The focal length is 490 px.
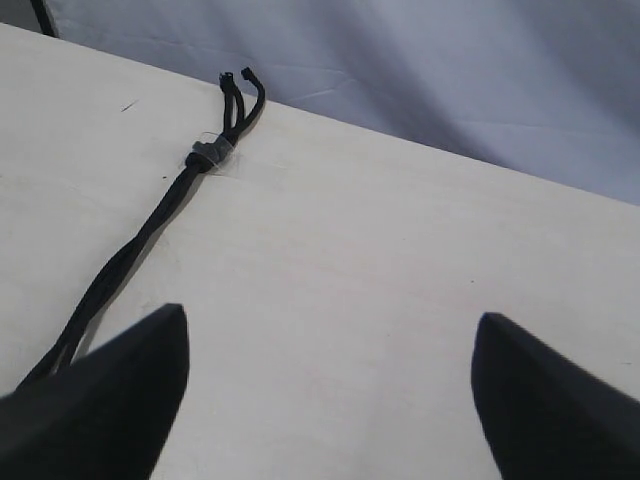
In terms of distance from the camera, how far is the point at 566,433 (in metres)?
0.079

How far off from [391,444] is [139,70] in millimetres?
470

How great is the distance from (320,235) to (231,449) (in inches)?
7.45

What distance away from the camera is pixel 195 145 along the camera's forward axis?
46.9 cm

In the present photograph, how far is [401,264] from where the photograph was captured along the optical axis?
1.415ft

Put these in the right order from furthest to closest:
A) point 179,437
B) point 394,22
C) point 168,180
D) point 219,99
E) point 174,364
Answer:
point 394,22 → point 219,99 → point 168,180 → point 179,437 → point 174,364

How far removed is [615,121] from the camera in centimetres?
66.1

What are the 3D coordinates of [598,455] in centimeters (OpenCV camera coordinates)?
(3.9, 3.3, 7.0)

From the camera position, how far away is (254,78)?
1.887 ft

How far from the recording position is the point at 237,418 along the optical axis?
1.118ft

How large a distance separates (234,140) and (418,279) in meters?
0.230

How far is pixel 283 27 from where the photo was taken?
738 millimetres

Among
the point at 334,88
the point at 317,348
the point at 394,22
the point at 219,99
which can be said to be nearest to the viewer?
the point at 317,348

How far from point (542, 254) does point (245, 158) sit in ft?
0.970

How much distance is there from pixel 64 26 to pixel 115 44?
11.5 centimetres

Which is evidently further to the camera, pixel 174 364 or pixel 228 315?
pixel 228 315

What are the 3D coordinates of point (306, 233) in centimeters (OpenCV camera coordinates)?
(-1.2, 1.1, 44.4)

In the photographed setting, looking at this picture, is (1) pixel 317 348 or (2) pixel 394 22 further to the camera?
(2) pixel 394 22

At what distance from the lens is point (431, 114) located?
0.759m

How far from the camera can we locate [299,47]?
0.755 meters

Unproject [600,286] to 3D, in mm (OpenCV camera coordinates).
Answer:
(246, 57, 435)

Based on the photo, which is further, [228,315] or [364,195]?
[364,195]
